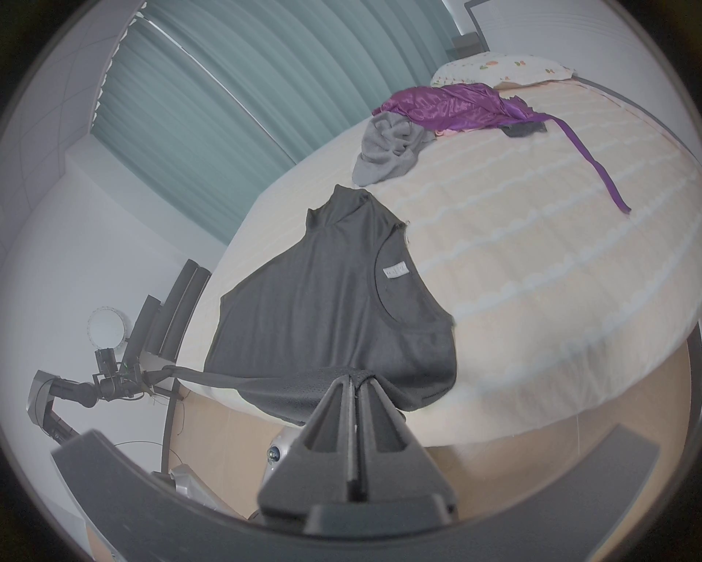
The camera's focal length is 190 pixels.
### Let me check the distance from pixel (319, 324) to pixel (346, 299). Measure in centimetres.
Somewhere around 5.7 cm.

### Compare the depth of pixel (346, 299) and pixel (254, 194); which is closer to the camera?
The closer one is pixel (346, 299).

### Camera-wise, pixel (319, 324) or pixel (269, 123), which is closer?
Pixel (319, 324) is closer.

### Relative to the camera, is pixel (364, 237) farther off than pixel (259, 198)? Yes or no?
no

### Estimate depth: pixel (498, 319). Measure in centimetres.
Roughly 15.9 cm.

### Tell me the distance between pixel (269, 123) and pixel (259, 198). Measure in centimetres.
I get 66.6 cm.

